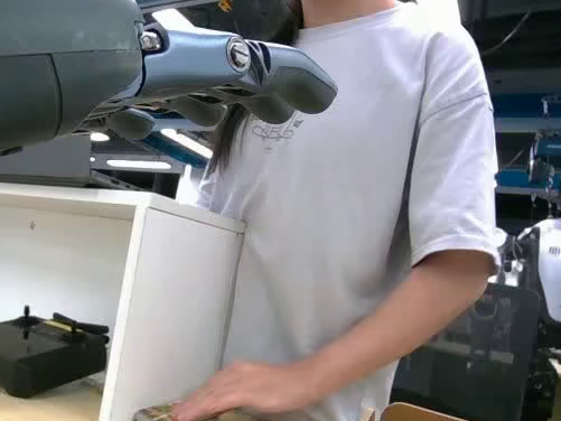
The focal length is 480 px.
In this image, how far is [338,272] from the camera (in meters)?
0.595

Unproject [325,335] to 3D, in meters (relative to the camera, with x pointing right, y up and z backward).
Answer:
(0.053, -0.154, -0.600)

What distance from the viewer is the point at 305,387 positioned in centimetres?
50.0

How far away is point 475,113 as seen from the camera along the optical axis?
0.577m

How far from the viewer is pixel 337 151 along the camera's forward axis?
605mm

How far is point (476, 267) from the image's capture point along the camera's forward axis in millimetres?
537

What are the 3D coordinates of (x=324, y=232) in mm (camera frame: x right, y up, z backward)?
(50, -27, -600)

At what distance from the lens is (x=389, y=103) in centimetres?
60.1

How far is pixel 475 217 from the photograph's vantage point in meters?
0.538

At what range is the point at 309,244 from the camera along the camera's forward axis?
1.980ft

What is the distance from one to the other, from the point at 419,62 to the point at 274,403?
0.428m

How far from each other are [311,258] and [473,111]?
0.244 m

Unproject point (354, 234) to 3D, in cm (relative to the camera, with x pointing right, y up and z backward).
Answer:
(8.5, -2.9, -59.5)

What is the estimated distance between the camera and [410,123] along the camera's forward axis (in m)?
0.598
